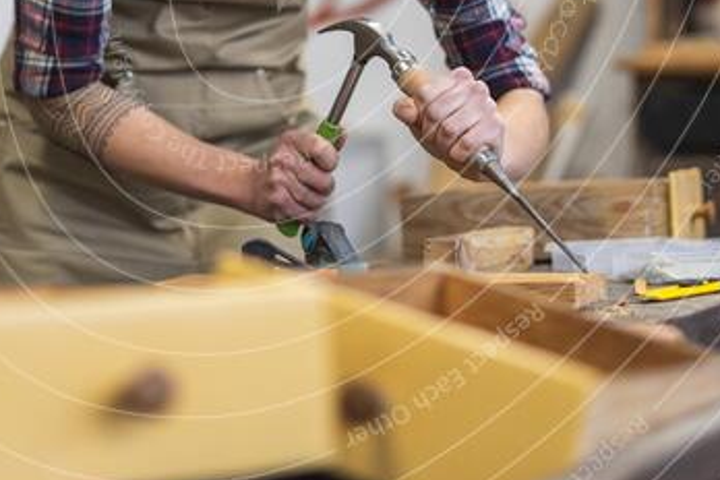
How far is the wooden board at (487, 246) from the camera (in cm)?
162.9
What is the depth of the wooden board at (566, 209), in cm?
188.5
